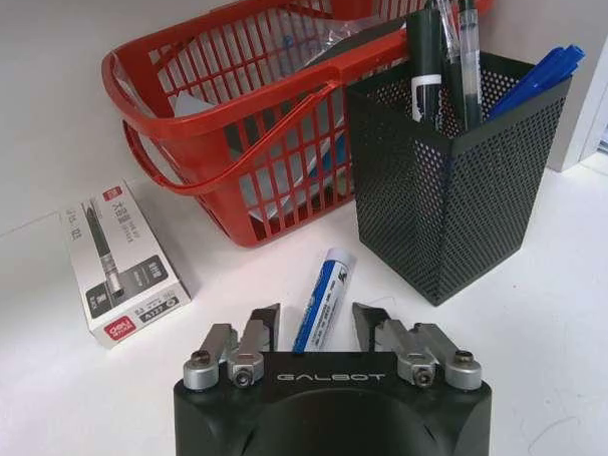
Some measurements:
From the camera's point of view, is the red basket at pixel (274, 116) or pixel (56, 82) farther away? pixel (56, 82)
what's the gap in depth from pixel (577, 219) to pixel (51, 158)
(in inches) 3.2
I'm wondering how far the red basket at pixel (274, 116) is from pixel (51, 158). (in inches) 9.3
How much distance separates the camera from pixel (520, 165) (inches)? 7.4
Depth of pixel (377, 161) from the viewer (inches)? 8.0
